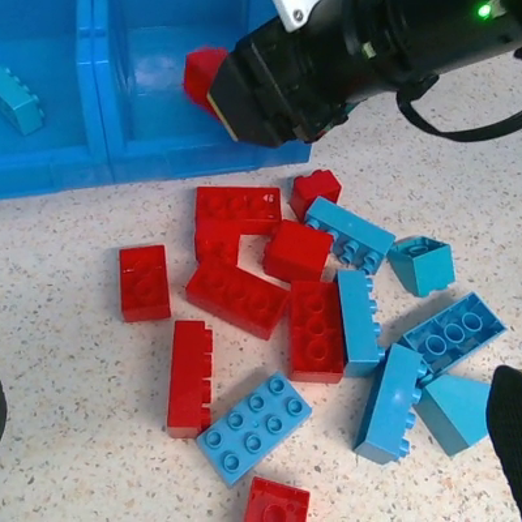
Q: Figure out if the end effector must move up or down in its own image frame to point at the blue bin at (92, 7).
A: up
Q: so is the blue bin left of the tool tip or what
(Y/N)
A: Y
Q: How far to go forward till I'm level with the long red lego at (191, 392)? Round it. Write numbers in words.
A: six inches
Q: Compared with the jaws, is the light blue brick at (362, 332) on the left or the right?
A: right
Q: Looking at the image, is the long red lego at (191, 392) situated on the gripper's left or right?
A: left
